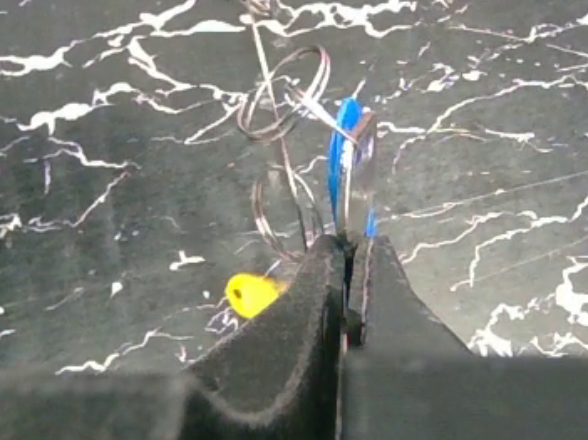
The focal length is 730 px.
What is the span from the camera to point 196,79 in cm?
39.7

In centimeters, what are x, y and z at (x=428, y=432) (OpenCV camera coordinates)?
(0.6, 0.9, 3.2)

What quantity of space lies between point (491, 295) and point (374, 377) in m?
0.343

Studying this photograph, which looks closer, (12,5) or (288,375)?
(288,375)

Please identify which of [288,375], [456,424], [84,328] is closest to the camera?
[456,424]

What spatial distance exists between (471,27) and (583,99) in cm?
7.7

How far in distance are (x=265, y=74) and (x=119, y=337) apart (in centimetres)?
15.4

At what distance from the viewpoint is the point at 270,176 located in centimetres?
38.1

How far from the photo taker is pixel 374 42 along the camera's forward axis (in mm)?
402

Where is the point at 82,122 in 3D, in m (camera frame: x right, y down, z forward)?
(-0.108, -0.051, 0.390)

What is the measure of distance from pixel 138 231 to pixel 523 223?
19.7 centimetres

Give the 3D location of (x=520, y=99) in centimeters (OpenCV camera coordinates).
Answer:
(12.7, -6.7, 39.2)

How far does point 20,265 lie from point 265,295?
0.387 feet

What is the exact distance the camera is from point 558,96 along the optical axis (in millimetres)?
392

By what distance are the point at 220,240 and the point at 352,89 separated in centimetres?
10.8

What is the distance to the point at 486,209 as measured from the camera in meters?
0.375

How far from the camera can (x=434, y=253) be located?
0.369 meters

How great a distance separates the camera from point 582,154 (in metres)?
0.383

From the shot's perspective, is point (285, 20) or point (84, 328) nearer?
point (84, 328)

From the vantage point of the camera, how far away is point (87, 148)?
15.22 inches

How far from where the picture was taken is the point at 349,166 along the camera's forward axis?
0.127 metres

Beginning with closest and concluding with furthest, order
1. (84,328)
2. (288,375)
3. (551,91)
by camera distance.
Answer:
(288,375) < (84,328) < (551,91)

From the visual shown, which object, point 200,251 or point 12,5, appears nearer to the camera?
point 200,251
